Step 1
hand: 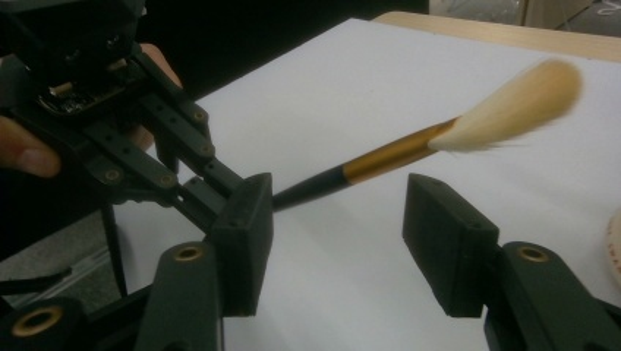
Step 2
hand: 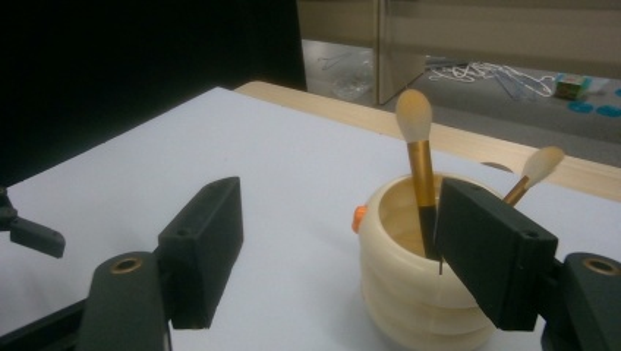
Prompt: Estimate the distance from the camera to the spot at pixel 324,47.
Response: 2.769 m.

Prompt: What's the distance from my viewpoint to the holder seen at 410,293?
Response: Roughly 0.186 m from the viewpoint.

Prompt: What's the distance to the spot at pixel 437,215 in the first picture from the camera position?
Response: About 0.078 m from the camera.

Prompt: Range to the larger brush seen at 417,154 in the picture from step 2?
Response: I'd say 0.222 m.

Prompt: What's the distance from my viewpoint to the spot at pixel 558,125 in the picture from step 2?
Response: The depth is 1.540 m.

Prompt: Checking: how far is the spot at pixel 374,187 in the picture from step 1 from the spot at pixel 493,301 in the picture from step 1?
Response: Estimated: 0.218 m.

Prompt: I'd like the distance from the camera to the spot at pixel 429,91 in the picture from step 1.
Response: 0.368 m, roughly.

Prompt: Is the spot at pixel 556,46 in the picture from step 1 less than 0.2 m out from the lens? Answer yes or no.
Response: no

